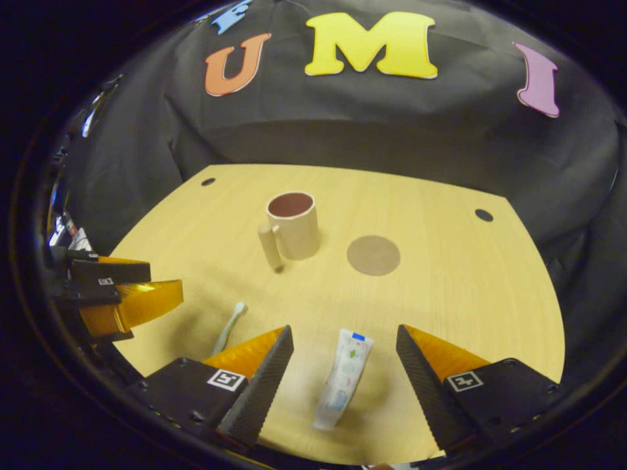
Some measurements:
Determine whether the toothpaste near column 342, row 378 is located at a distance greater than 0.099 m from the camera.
yep

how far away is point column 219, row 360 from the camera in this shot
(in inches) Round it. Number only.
3

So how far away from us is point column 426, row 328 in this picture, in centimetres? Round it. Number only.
23

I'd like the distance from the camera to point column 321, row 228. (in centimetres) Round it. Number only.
41

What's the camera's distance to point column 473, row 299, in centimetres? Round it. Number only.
25

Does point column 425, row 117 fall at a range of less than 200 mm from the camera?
nope

